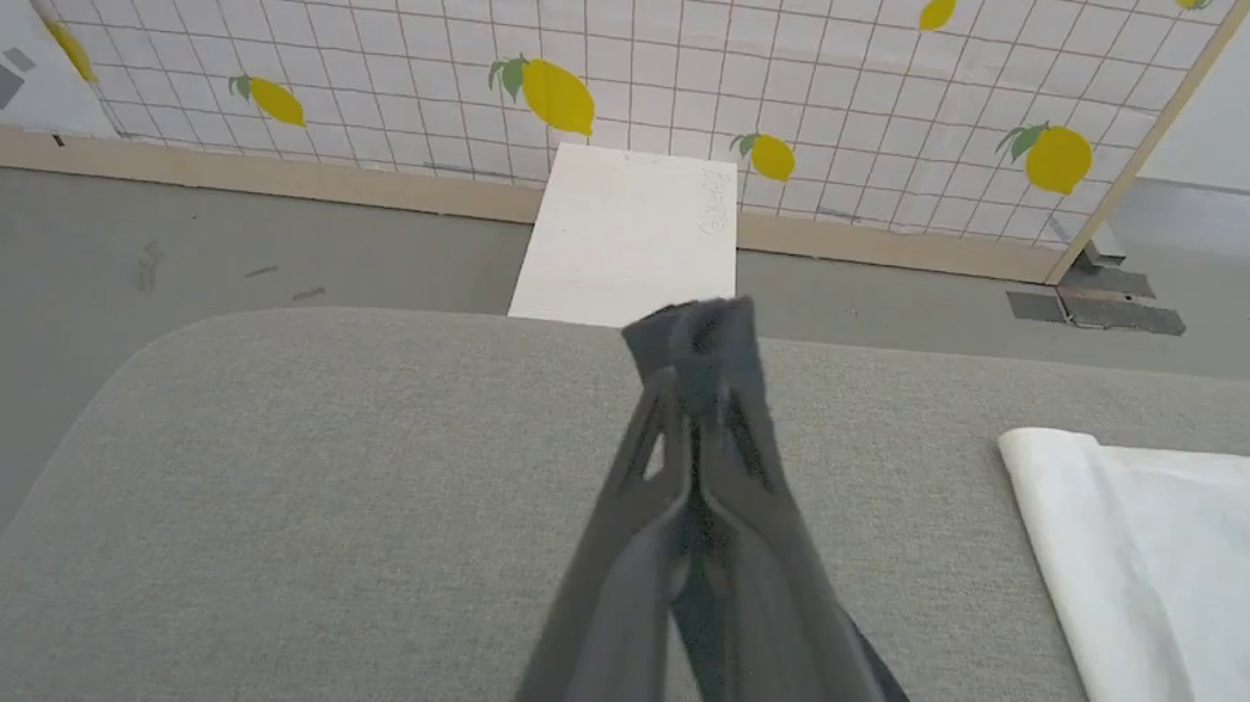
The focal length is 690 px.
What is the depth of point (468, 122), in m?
0.853
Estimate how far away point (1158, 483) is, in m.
0.350
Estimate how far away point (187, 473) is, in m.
0.329
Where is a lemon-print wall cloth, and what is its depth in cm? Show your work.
Pixel: (903, 30)
Edges: (87, 53), (1200, 53)
Apparent span = 1200 - 87 = 1113 px
Actual span ≈ 126.8 cm
Depth = focal length × actual span / apparent span = 690 × 126.8 / 1113 = 78.6 cm
